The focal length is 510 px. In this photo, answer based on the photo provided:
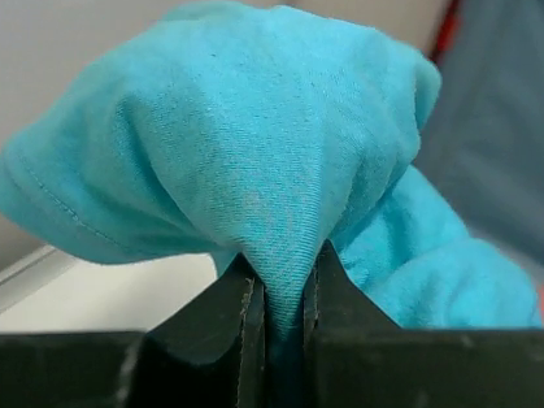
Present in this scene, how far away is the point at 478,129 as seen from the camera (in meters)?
0.490

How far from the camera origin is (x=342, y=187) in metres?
0.121

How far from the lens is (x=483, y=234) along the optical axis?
0.521 m

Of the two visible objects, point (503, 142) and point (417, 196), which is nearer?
point (417, 196)

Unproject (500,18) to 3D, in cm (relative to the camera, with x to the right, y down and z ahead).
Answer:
(20.7, -16.8, 43.8)

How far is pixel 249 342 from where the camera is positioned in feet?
0.257

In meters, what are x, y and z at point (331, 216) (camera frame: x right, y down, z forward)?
(0.014, 0.003, 0.119)

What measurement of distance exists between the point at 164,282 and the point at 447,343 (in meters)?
0.542

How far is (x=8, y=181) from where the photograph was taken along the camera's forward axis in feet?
0.472

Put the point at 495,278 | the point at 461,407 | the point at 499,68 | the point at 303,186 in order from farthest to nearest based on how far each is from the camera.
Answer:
the point at 499,68
the point at 495,278
the point at 303,186
the point at 461,407

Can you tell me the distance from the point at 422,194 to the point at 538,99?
33.6 centimetres

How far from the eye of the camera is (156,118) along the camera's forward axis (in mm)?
120

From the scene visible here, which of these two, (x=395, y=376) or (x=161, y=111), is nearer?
(x=395, y=376)

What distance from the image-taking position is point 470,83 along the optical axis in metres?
0.478

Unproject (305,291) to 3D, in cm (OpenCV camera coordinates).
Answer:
(0.7, 1.8, 10.3)

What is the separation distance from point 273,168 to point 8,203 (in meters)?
0.080

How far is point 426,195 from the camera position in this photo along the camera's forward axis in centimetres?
18.6

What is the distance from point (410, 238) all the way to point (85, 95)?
0.359 ft

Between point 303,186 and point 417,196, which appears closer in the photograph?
point 303,186

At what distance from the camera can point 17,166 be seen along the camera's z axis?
139mm

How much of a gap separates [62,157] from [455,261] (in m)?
0.119

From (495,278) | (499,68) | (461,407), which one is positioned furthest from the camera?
(499,68)

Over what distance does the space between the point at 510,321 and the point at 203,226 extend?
0.096 meters
